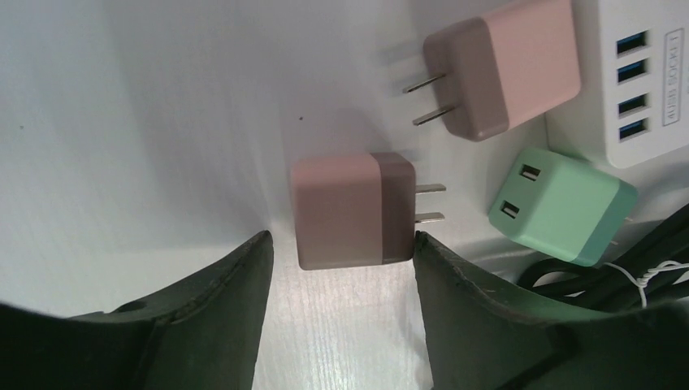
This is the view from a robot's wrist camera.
The depth of the point at [542, 57] is 12cm.
The depth of the point at [319, 87] is 13cm.
The depth of the point at [67, 43] is 12cm.
